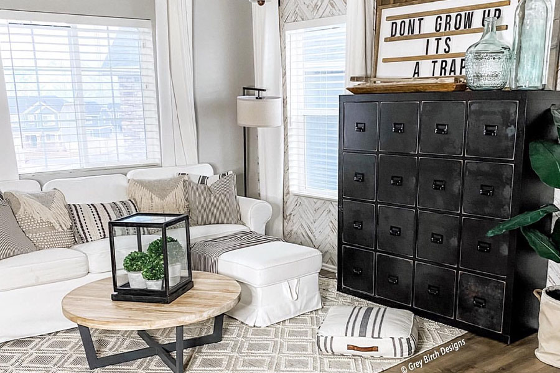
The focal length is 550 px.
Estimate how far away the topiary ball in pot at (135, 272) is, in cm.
269.9
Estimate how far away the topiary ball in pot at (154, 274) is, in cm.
267.6
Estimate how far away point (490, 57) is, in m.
2.95
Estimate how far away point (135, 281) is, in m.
2.72
